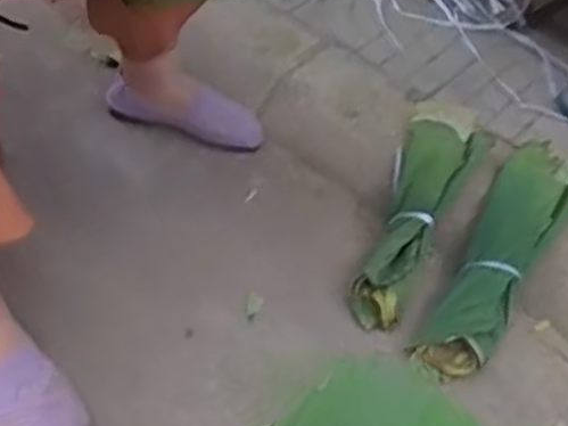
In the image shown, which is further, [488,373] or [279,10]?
[279,10]

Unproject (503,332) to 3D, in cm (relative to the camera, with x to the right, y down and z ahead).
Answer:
(27.8, 15.0, 104.1)

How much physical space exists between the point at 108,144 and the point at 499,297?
61.6cm

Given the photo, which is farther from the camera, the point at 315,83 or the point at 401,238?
the point at 315,83

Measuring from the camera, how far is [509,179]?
1.13 meters

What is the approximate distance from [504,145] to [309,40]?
13.93 inches

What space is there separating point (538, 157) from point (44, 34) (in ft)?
2.77

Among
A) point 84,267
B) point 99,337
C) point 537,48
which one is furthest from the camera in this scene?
point 537,48

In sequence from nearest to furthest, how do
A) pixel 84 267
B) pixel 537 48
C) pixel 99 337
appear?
pixel 99 337 → pixel 84 267 → pixel 537 48

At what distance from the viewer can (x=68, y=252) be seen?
1.18 m

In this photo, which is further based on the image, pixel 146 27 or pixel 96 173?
pixel 96 173

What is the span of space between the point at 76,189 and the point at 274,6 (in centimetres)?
45.3

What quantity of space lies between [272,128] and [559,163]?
0.43 m

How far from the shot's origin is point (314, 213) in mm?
1193

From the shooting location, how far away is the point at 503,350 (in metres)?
1.05

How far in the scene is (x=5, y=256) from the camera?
3.815ft

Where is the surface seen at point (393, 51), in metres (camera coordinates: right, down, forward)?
(0.179, -0.264, 1.333)

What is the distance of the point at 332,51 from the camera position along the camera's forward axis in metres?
1.29

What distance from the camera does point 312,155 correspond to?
123.2 cm

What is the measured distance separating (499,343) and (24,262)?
65.3 centimetres

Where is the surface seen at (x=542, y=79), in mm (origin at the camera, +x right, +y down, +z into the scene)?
(417, -216, 1305)

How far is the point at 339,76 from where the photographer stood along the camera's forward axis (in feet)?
4.17

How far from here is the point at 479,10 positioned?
141.4cm
